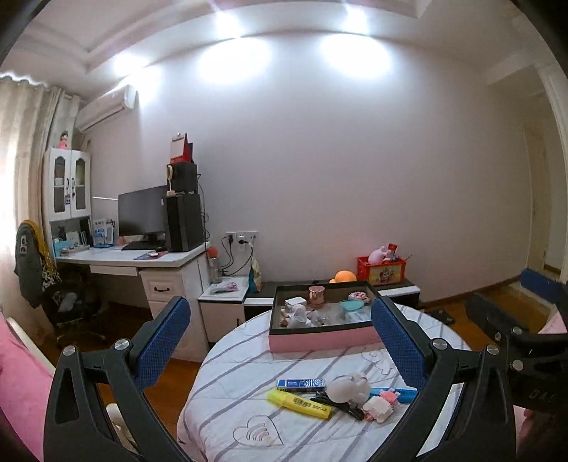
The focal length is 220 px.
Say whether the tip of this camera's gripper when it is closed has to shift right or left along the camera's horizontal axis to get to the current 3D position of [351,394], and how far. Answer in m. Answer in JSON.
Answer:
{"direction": "right", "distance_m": 0.105}

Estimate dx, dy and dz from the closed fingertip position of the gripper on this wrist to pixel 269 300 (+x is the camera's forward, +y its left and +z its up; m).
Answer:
(1.198, 0.055, -0.377)

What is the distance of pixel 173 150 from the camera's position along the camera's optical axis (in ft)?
4.261

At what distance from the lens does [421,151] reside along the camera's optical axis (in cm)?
142.5

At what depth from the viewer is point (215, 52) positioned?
4.567ft

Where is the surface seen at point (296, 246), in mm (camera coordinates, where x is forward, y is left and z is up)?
(1591, -130, -87)

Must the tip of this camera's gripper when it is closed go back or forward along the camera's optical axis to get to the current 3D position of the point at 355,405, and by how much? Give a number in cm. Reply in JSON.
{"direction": "forward", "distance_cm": 10.7}

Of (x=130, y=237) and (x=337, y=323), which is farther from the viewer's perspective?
(x=130, y=237)

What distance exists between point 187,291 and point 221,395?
38.90 inches

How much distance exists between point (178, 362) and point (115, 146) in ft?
6.526

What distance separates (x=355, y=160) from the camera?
1.478 meters

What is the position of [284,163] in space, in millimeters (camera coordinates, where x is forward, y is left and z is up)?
(1511, -41, 502)

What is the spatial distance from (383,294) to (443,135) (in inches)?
58.44

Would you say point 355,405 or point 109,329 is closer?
point 355,405

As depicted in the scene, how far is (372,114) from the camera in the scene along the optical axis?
55.62 inches

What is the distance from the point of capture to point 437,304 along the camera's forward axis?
62.37 inches

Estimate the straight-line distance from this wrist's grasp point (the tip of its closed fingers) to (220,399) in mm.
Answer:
288

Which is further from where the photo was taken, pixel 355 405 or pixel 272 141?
pixel 272 141

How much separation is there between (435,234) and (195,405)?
1946 mm

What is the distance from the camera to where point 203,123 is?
1499 millimetres

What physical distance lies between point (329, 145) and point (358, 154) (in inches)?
9.04

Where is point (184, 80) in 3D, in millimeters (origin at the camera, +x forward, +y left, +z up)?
(1446, 827, 1350)

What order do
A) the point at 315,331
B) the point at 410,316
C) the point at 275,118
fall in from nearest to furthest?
the point at 315,331, the point at 410,316, the point at 275,118

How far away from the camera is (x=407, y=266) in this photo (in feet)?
5.138

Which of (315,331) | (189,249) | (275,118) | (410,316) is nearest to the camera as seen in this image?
(315,331)

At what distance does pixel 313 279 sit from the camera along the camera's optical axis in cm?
162.0

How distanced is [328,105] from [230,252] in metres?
1.343
